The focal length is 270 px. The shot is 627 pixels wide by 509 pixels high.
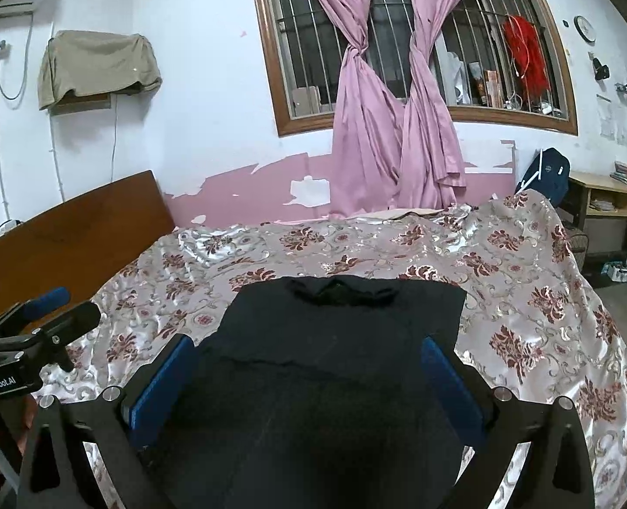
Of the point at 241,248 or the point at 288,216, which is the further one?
the point at 288,216

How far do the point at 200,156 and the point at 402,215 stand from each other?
1174mm

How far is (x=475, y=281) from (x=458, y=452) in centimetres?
52.1

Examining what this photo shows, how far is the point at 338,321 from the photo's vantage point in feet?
1.691

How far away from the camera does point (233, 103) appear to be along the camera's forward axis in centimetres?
124.7

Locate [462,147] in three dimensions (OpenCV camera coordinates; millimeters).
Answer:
(738, -529, 1104)

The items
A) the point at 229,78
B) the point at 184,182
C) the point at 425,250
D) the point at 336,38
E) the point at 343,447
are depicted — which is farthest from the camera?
the point at 184,182

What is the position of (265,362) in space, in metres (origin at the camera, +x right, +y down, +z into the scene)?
(-0.085, 0.192, 0.448)

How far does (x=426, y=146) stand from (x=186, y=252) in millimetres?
1315

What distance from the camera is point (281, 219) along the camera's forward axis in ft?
4.912

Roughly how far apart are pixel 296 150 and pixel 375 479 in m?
1.359

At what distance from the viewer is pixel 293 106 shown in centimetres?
125.7

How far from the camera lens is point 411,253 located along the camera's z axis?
0.776 metres

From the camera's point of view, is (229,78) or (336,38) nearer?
(336,38)

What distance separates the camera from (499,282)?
2.218 ft

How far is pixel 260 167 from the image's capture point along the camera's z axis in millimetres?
1391

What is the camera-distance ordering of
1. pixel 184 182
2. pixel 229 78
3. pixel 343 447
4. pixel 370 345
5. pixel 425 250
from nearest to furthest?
pixel 343 447, pixel 370 345, pixel 425 250, pixel 229 78, pixel 184 182

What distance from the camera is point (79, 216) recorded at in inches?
36.04

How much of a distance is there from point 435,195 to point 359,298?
0.881 meters

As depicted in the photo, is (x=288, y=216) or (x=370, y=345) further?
(x=288, y=216)

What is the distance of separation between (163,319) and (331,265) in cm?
62.4

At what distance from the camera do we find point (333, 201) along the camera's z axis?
137.0cm

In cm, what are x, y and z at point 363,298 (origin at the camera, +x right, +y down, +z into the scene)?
(10.3, 9.1, 54.7)
